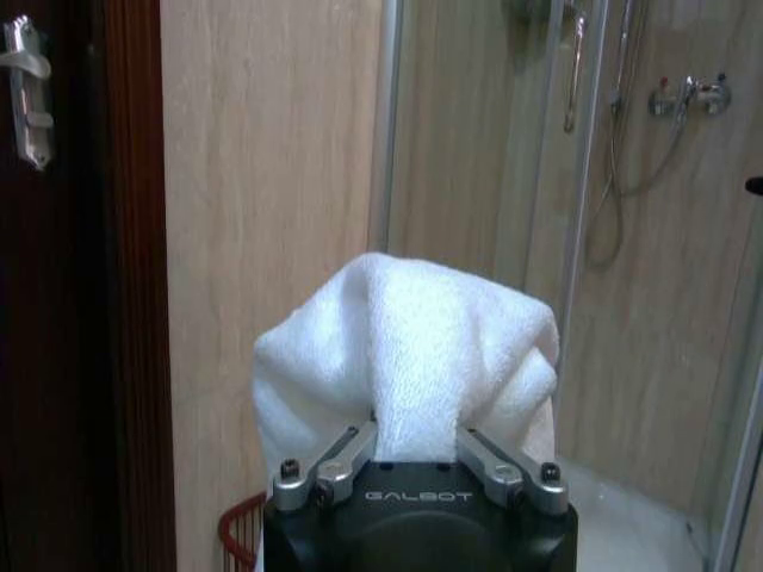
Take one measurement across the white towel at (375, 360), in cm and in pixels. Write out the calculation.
Real size ~ 19.5 cm
Edges: (254, 367), (557, 352)
Size in pixels = sqrt((557 - 254)**2 + (367 - 352)**2) = 303 px
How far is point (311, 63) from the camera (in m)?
0.743
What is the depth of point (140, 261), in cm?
54.5
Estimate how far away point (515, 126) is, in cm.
144.6
